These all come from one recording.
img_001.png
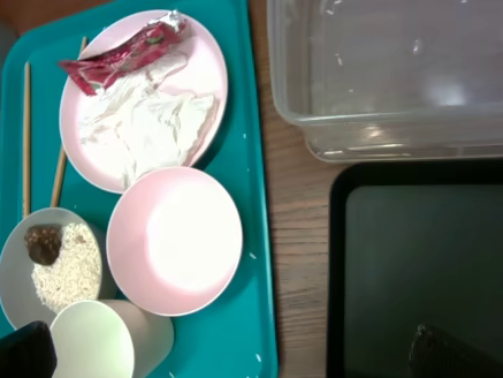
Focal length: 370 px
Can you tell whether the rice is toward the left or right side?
Left
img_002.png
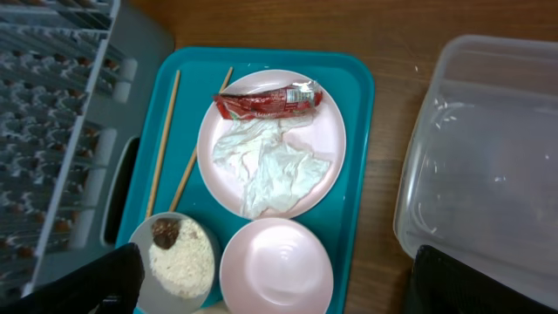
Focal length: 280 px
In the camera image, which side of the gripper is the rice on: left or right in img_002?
Left
